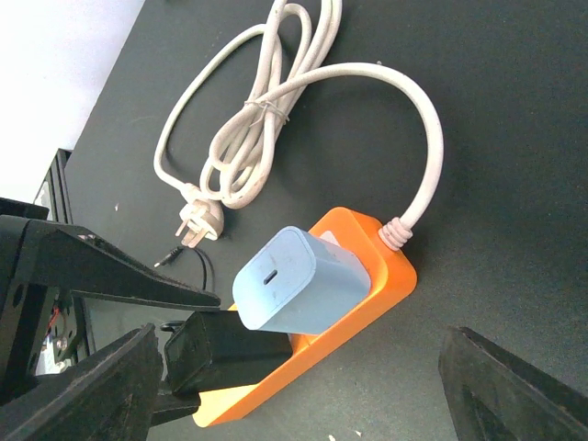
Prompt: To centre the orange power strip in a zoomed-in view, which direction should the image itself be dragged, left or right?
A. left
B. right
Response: A.

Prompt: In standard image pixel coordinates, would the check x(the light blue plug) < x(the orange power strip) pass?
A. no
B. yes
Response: B.

